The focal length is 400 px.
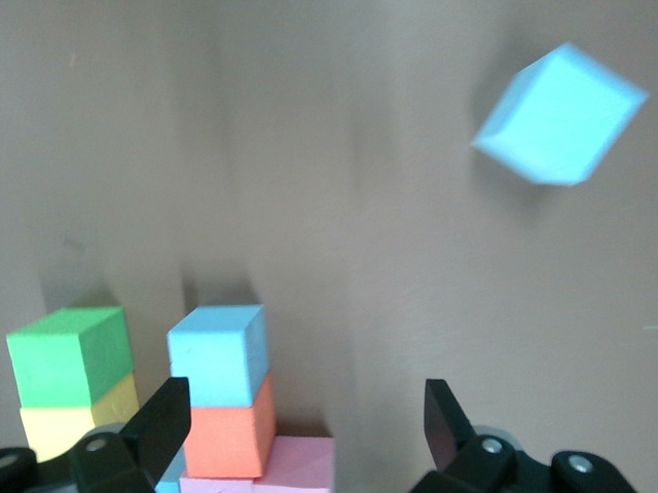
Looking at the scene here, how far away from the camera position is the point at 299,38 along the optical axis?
29.9cm

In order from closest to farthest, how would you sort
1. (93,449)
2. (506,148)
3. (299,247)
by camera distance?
(93,449) → (506,148) → (299,247)

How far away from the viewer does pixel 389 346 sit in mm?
341

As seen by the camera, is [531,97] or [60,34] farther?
[60,34]

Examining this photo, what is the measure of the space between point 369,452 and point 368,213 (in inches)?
8.63

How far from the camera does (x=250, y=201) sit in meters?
0.326

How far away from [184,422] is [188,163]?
0.232 meters

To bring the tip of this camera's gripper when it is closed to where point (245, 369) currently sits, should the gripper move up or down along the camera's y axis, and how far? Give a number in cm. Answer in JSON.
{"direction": "down", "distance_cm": 2.4}

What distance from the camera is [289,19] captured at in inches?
11.68

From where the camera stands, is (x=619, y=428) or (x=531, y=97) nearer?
(x=531, y=97)

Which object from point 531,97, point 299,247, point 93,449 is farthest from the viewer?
point 299,247

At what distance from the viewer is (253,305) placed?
0.344 m

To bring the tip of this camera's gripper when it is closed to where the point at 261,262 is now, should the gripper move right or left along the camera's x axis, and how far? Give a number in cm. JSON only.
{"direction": "left", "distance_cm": 4.9}

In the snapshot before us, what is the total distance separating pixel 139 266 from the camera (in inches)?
13.62

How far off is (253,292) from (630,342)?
315 millimetres

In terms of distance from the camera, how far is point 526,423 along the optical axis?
34.4 cm

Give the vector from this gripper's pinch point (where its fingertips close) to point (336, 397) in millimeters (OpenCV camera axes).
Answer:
(14, 69, 190)

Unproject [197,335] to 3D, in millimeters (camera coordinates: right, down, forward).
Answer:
(-97, 61, 287)

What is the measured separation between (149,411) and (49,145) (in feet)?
1.013

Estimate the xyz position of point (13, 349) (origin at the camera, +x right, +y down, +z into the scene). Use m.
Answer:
(-0.245, 0.076, 0.305)

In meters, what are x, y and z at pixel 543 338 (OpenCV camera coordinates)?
(0.175, 0.073, 0.328)

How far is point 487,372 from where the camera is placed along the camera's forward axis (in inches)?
13.30

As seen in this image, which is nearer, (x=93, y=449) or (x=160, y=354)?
(x=93, y=449)

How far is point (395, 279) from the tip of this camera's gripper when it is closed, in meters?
0.180

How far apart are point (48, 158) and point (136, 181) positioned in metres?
0.078

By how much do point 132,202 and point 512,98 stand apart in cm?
30.6

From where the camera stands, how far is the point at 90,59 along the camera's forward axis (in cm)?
31.4
